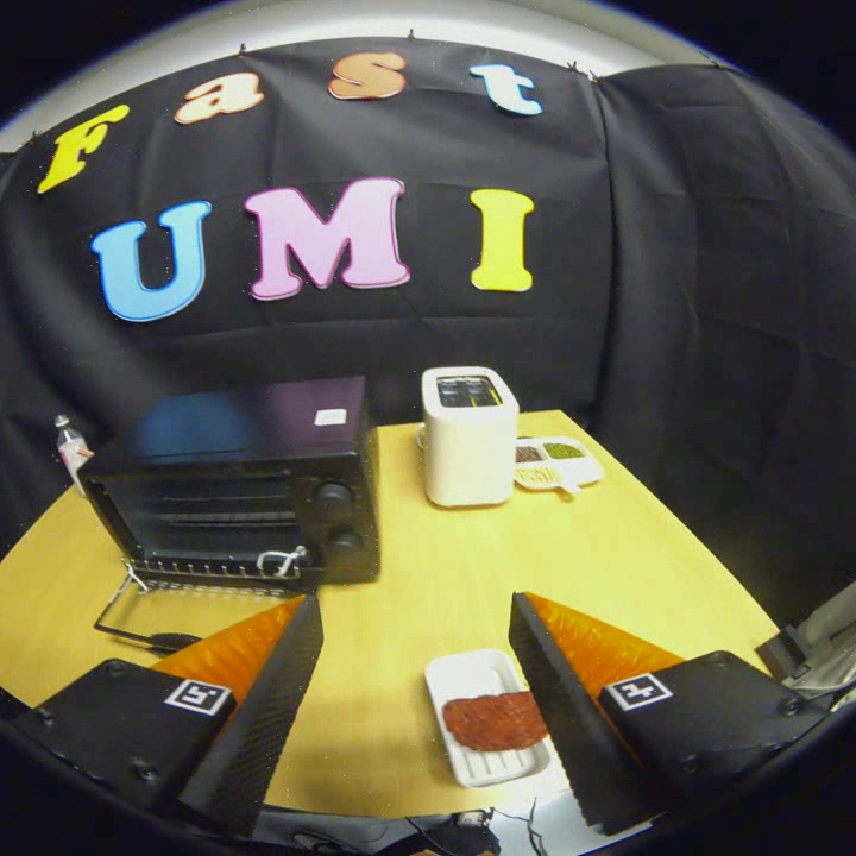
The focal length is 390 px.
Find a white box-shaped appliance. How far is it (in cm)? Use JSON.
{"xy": [465, 394], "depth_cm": 53.4}
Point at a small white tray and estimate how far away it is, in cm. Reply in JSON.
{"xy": [465, 675], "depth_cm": 26.4}
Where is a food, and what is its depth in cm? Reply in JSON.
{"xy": [497, 723], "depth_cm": 20.3}
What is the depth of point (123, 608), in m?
0.345
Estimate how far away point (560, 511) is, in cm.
49.3
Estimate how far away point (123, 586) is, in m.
0.369
